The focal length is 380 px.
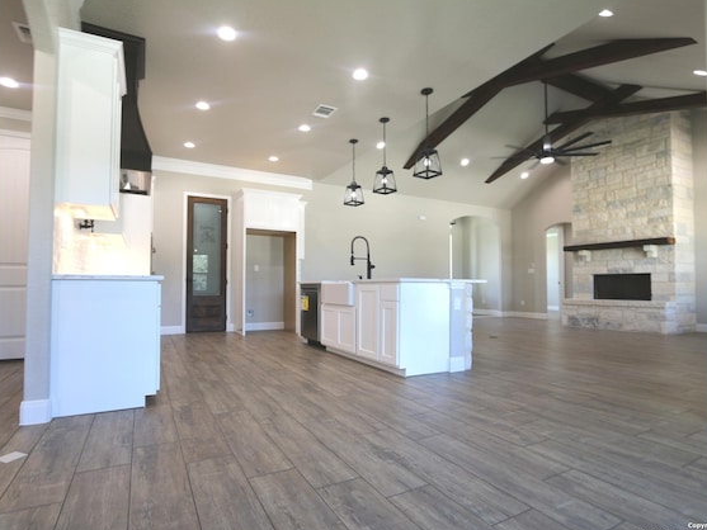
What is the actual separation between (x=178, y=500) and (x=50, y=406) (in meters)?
1.41

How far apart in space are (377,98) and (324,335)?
290cm

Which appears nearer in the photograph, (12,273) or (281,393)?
(281,393)

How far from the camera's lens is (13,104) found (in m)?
3.78

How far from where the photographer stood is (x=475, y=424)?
2.29 metres

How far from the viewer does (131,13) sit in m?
2.85

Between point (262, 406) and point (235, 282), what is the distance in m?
4.08

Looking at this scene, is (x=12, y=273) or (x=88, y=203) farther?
(x=12, y=273)

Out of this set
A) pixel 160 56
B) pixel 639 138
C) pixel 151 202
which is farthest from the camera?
pixel 639 138

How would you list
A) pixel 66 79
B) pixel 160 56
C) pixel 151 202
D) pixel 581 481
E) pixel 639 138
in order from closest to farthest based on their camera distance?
pixel 581 481
pixel 66 79
pixel 160 56
pixel 151 202
pixel 639 138

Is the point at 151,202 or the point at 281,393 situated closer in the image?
the point at 281,393

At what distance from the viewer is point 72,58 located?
93.6 inches

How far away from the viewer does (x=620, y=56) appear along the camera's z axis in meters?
4.94

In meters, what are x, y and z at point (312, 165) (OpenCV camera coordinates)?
(-0.72, -1.73, 6.58)

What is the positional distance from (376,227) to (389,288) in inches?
196

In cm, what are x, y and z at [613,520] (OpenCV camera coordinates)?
(90, 88, 135)

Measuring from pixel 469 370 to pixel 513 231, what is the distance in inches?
311

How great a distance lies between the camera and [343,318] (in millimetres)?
4324

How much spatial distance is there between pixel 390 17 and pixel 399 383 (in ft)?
9.82

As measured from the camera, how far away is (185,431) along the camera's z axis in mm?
2081

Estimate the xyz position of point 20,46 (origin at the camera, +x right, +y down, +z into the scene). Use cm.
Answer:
(-271, -178, 296)

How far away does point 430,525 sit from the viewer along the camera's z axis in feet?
4.24

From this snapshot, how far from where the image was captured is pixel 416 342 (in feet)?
11.4
